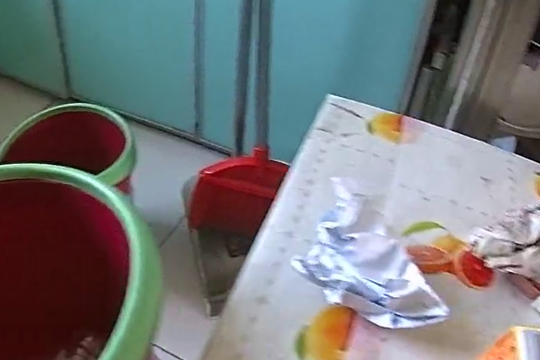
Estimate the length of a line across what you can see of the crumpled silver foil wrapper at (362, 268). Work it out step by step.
Actual size ≈ 6.1 cm
Edge pixels: (325, 297), (400, 241)
Size in the image = √((400 - 325)² + (297 - 241)²) = 94 px
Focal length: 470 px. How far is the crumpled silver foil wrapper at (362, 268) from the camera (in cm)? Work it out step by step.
Depth = focal length · actual size / size in the image = 470 · 6.1 / 94 = 30.5 cm
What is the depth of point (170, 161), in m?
1.071
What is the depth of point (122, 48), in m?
0.986
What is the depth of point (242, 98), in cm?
78.9
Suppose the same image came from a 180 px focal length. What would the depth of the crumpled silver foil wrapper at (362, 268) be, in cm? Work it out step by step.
Depth = focal length · actual size / size in the image = 180 · 6.1 / 94 = 11.7 cm
